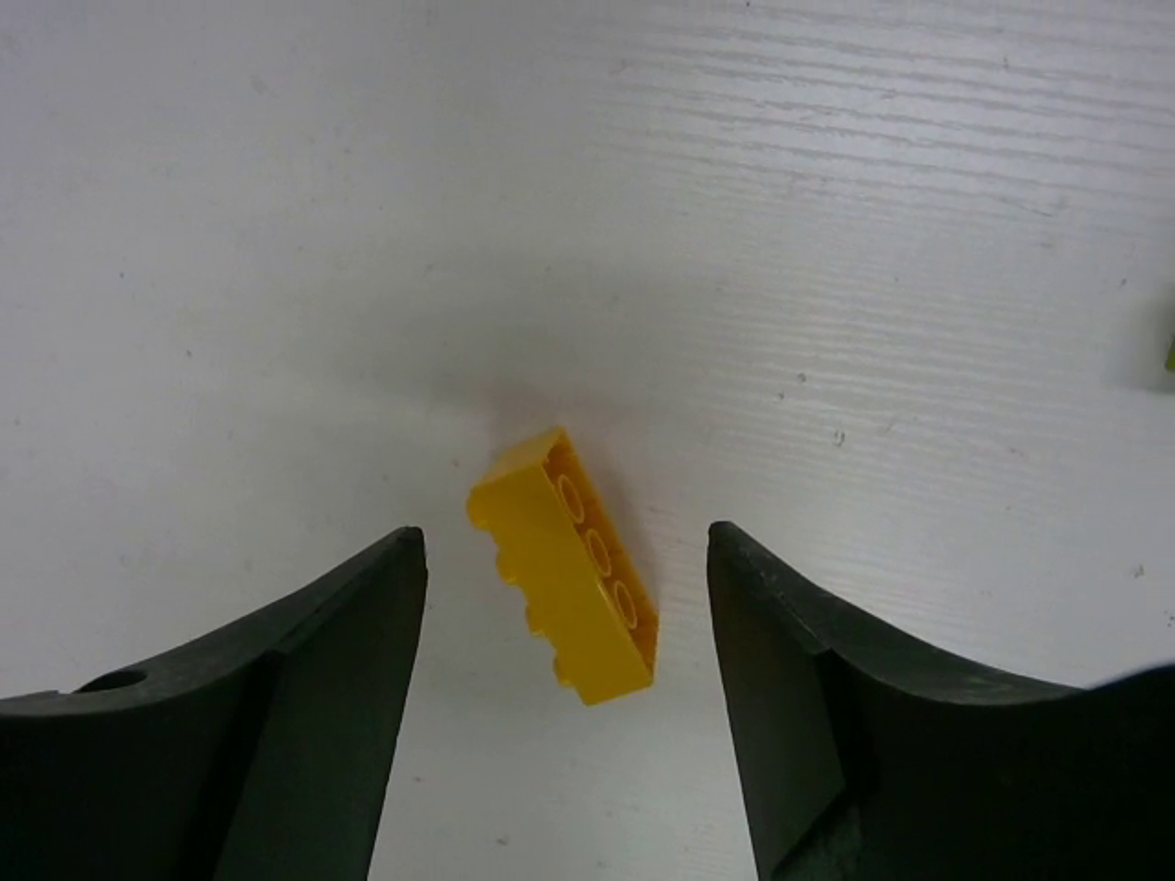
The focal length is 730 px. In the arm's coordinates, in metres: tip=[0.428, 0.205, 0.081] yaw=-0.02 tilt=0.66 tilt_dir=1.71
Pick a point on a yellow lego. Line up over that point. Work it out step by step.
Yellow lego: pixel (537, 503)
Spot straight below the gripper: (582, 503)
Offset right in the image ≈ -0.009 m
Offset up in the image ≈ 0.002 m
Image right, in the arm's axes = (cos(yaw), sin(yaw)) = (cos(-0.02), sin(-0.02)) = (1.000, -0.020)
Image up, in the arm's axes = (-sin(yaw), cos(yaw)) = (0.020, 1.000)
Move = offset right × image right + offset up × image up = -0.009 × (1.000, -0.020) + 0.002 × (0.020, 1.000) = (-0.009, 0.002) m
New position = tip + move = (0.428, 0.205) + (-0.009, 0.002) = (0.419, 0.207) m
Distance to move = √((-0.009)² + 0.002²) = 0.009 m
Already lined up (within 0.02 m)? 0.009 < 0.02, so yes
